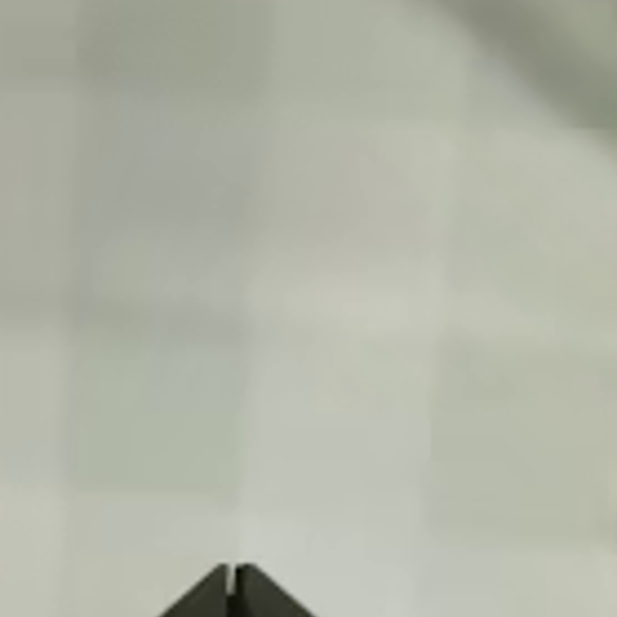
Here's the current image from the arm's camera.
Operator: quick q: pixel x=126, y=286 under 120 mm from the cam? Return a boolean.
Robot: false
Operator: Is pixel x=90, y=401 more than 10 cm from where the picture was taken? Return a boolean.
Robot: true
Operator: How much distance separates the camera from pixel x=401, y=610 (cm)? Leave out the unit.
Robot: 22.6
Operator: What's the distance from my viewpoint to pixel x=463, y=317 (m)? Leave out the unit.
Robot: 0.220
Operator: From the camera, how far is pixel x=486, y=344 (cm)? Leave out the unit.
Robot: 22.1
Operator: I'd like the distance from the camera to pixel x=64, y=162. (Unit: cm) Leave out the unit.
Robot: 21.4
